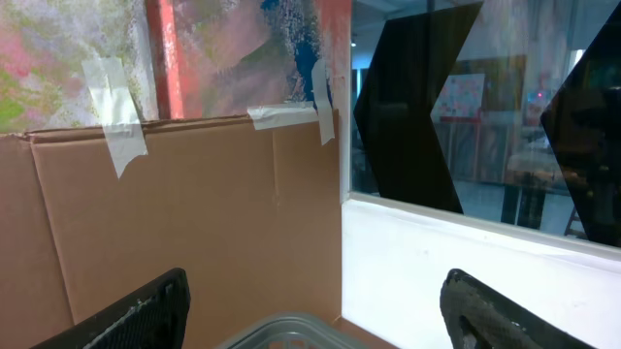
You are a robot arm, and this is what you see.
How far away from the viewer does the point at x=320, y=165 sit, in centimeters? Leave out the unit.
76.6
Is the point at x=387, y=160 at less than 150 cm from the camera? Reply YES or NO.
YES
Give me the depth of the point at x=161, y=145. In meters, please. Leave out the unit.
0.482
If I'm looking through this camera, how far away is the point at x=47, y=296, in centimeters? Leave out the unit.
40.3
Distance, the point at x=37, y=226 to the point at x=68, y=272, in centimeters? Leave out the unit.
7.5
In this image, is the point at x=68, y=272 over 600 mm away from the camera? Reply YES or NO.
NO
